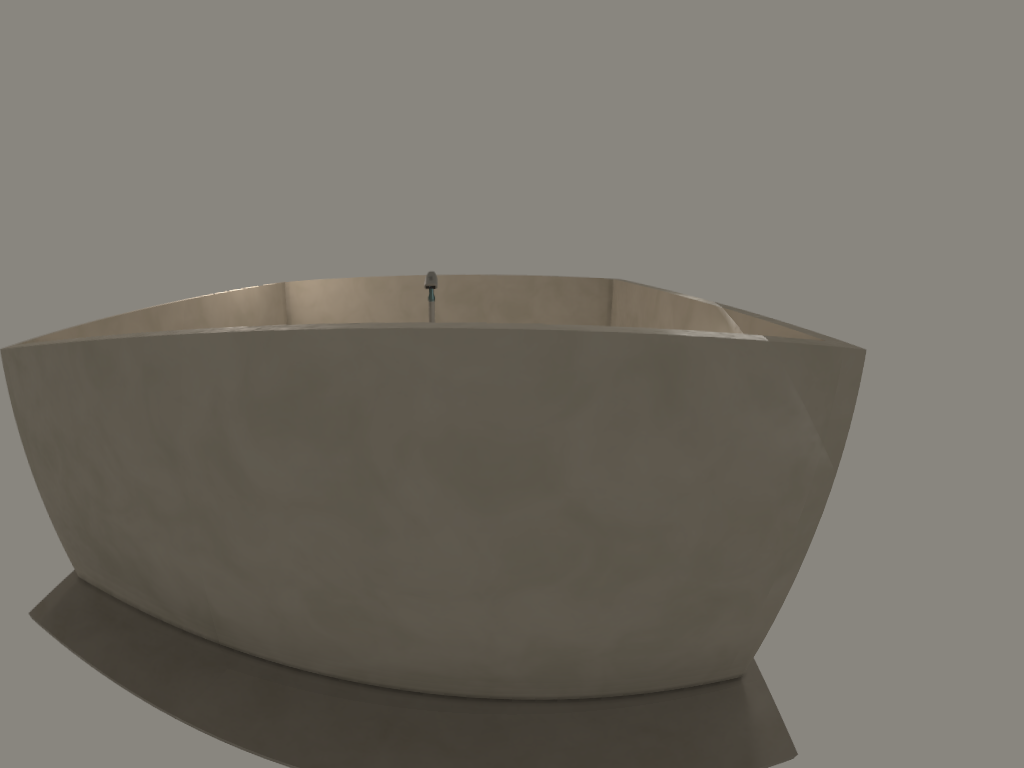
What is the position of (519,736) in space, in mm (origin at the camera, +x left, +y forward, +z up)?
(-33, 1391, -1544)

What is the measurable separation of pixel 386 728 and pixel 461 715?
35.1cm

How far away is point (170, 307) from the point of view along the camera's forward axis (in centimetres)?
279.0

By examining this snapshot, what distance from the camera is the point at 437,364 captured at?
1.13 m

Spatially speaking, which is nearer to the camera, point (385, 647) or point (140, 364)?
point (140, 364)

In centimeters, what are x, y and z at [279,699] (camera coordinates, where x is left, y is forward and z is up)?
(112.1, 140.5, -152.1)

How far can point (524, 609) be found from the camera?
1392 millimetres

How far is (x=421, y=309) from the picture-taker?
4.87 m

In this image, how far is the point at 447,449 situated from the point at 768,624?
1644 mm

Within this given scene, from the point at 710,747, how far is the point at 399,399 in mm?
1973

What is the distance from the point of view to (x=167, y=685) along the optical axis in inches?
48.88

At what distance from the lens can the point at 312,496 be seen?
4.181ft

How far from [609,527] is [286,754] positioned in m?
1.73

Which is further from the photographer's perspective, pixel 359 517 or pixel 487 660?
pixel 487 660

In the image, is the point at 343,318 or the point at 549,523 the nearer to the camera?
the point at 549,523

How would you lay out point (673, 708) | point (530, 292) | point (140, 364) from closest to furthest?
1. point (140, 364)
2. point (673, 708)
3. point (530, 292)

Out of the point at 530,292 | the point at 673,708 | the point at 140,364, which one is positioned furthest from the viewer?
the point at 530,292

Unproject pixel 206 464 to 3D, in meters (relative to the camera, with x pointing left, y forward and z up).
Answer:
(1.139, 1.262, -0.300)

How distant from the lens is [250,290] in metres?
4.04

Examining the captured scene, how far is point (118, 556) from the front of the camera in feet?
4.91

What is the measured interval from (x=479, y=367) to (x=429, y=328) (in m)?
0.17

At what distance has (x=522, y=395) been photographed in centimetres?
115.1

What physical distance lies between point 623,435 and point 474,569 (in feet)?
2.23
